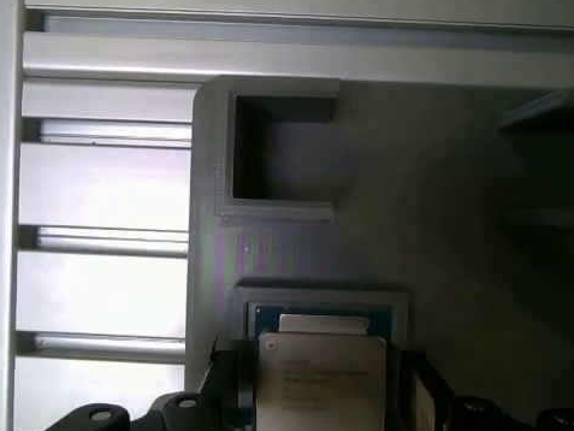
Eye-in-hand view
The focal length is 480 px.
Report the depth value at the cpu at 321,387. 0.154 m
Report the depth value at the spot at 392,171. 0.166 m
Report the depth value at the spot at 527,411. 0.169 m
